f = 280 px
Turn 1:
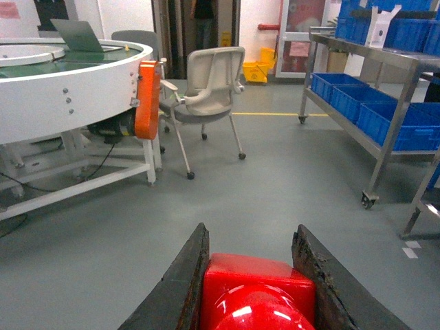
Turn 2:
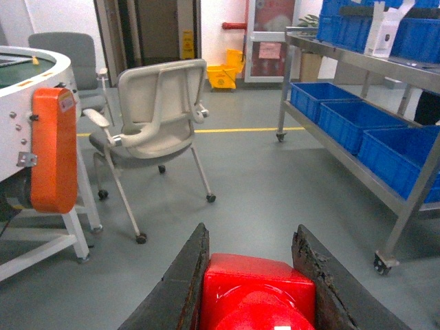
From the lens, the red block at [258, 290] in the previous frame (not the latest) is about 0.07 m away.
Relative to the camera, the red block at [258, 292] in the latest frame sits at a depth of 0.07 m.
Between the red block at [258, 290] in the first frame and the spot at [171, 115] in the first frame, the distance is 1.96 m.
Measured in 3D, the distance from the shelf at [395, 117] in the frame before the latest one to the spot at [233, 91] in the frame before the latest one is 1.01 m.
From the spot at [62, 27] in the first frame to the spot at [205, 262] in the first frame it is 2.38 m.
